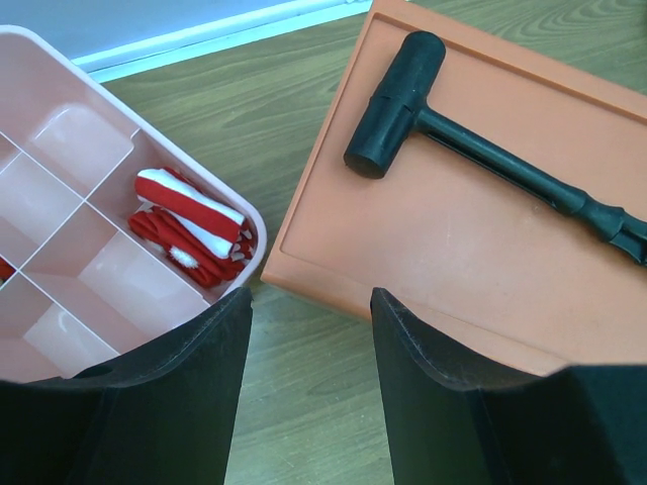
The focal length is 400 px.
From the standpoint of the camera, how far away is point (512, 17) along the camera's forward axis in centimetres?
38.0

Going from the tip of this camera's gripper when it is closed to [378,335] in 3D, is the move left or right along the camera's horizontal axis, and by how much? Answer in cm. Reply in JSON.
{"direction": "right", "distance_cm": 2.3}

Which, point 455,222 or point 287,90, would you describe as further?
point 287,90

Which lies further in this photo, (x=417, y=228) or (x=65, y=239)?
(x=65, y=239)

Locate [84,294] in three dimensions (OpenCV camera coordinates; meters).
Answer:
(-0.181, 0.035, 0.294)

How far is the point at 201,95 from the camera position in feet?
1.137

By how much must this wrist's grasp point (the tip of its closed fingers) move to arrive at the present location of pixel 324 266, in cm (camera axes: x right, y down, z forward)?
(0.5, -1.0, 3.4)

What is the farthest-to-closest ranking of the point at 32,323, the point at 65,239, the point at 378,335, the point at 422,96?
the point at 32,323 → the point at 65,239 → the point at 422,96 → the point at 378,335

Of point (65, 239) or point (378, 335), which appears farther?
point (65, 239)

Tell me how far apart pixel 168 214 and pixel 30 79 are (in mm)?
147

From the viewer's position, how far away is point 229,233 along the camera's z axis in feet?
0.866

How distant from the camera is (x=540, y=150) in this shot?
0.201 m

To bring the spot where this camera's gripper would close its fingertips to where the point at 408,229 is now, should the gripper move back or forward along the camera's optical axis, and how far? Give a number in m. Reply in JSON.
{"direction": "forward", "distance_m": 0.040}

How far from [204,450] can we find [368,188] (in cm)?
13.4

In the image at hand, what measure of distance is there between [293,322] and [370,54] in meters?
0.207

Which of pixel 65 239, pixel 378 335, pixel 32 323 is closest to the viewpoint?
pixel 378 335

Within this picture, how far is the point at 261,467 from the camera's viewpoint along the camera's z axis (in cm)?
30.5

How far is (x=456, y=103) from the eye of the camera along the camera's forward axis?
0.201m

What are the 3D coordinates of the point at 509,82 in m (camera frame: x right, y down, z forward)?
(0.096, -0.086, 0.205)

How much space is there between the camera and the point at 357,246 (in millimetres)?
186

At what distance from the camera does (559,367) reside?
18.3 cm

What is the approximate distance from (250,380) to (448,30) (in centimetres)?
27.4

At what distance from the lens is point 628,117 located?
207mm

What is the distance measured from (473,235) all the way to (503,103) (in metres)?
0.073

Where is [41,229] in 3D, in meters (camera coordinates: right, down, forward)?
(-0.230, -0.014, 0.317)

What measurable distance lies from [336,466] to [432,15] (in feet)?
1.033

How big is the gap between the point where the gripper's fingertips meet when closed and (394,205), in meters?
0.069
